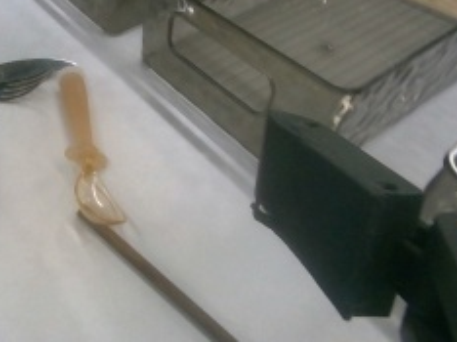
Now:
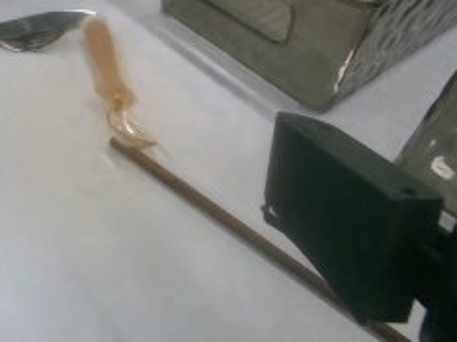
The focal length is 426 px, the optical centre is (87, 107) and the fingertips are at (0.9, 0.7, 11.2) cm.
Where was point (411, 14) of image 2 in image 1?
[393, 93]
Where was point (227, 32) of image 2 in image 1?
[206, 92]
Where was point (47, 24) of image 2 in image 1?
[22, 73]
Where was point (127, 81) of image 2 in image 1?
[101, 142]
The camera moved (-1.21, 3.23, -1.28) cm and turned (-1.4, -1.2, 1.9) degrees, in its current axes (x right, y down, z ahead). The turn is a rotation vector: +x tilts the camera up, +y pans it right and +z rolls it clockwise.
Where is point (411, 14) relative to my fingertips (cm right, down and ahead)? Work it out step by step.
Same point in image 1: (393, 93)
Lens distortion: small
With the camera's turn undone = (393, 93) rotated by (1.4, 1.2, -1.9) degrees = (406, 72)
Parallax in y = 72 - 14 = 58 px
Pixels from centre = 72 - 107 = -35 px
Depth = (focal length · move down - pixels from centre · move ahead) / parallax = (426 · 3.23 - (-35) · (-1.28)) / 58 = (1375.98 - 44.8) / 58 = 1331.18 / 58 = 23.0 cm
Right of the camera ≈ 17.7 cm
Down from the camera ≈ -5.1 cm
From the fingertips = (right, down, depth) - fingertips = (17.7, -5.1, 23.0) - (0.9, 0.7, 11.2) = (16.8, -5.8, 11.8) cm
Would closing now pinch that exact spot? no
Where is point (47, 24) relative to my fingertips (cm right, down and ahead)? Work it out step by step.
Same point in image 1: (22, 73)
Lens distortion: small
With the camera's turn undone = (22, 73) rotated by (1.4, 1.2, -1.9) degrees = (30, 65)
Parallax in y = 65 - 24 = 41 px
Pixels from centre = 65 - 107 = -42 px
Depth = (focal length · move down - pixels from centre · move ahead) / parallax = (426 · 3.23 - (-42) · (-1.28)) / 41 = (1375.98 - 53.76) / 41 = 1322.22 / 41 = 32.2 cm
Right of the camera = (x - centre x) · depth / focal length = (47 - 87) · 32.2 / 426 = -3.0 cm
Down from the camera = (y - centre y) · depth / focal length = (24 - 107) · 32.2 / 426 = -6.3 cm
From the fingertips = (right, down, depth) - fingertips = (-3.0, -6.3, 32.2) - (0.9, 0.7, 11.2) = (-3.9, -7.0, 21.0) cm
Would closing now pinch that exact spot? no
